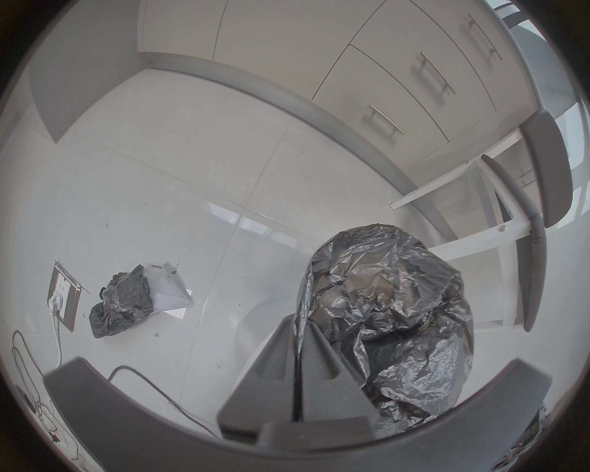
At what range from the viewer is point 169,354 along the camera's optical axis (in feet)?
0.677

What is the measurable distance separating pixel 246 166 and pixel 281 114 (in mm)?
309

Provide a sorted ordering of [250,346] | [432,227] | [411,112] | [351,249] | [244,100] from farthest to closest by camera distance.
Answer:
[432,227] > [244,100] > [411,112] > [250,346] > [351,249]

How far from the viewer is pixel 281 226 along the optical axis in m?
0.382

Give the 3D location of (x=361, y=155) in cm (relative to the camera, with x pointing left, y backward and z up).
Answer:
(-29.4, -61.9, 35.1)

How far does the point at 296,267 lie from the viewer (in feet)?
1.209

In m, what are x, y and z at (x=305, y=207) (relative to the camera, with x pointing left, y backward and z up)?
(-0.029, -0.429, 0.077)

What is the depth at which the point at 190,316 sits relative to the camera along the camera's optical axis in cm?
24.8

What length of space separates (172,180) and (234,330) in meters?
0.355

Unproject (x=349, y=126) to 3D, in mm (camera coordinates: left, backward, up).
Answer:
(-192, -476, 385)

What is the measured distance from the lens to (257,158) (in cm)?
40.9

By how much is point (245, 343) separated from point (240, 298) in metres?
0.094

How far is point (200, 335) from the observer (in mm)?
245

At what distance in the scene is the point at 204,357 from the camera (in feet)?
0.765

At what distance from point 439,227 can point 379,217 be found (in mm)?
648

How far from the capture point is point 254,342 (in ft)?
0.925

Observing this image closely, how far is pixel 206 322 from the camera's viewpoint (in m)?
0.257

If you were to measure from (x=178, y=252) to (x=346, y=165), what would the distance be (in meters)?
0.606

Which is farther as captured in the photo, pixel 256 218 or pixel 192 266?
pixel 256 218

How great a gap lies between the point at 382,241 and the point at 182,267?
1.086ft

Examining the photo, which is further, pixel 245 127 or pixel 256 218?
pixel 245 127

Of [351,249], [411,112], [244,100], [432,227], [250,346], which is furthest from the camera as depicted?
[432,227]

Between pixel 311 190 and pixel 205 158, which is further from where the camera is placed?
pixel 311 190
